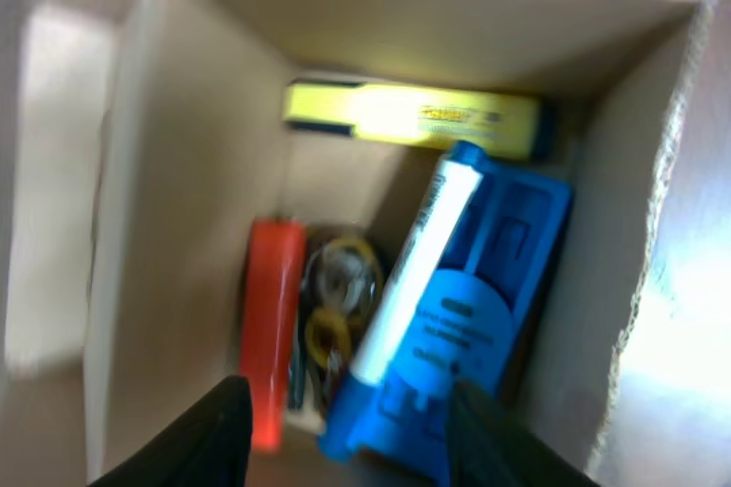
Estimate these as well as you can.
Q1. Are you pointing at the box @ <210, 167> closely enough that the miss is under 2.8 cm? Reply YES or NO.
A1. NO.

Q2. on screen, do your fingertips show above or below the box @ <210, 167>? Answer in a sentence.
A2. In the frame, the fingertips are below the box @ <210, 167>.

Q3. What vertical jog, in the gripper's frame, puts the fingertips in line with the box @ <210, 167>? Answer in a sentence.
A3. The TCP, moving up or down in the tool frame to center on the box @ <210, 167>, needs to go 3 cm up.

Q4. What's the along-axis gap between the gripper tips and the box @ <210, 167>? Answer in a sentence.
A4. Counting only the direction the gripper points, the box @ <210, 167> is ahead of the jaw tips by 9 cm.

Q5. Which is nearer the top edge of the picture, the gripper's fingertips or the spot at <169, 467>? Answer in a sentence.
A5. The gripper's fingertips are nearer the top of the picture than the spot at <169, 467>.

